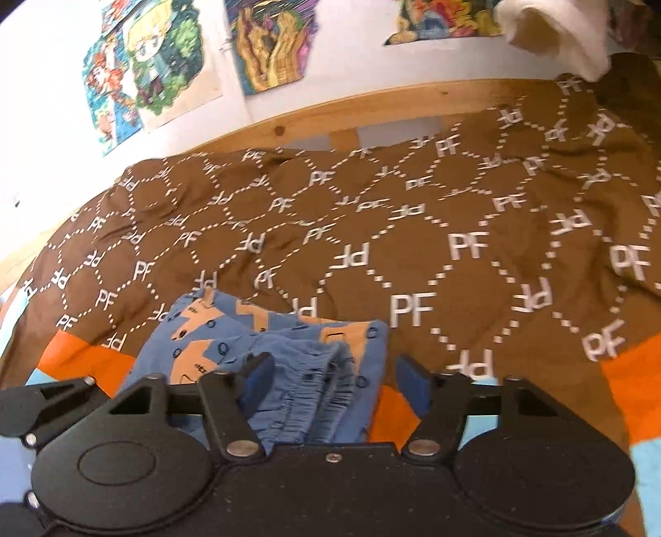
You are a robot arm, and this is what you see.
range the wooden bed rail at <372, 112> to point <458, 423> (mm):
468
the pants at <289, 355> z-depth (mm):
191
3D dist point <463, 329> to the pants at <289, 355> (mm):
120
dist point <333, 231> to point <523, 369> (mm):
215
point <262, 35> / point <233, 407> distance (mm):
621
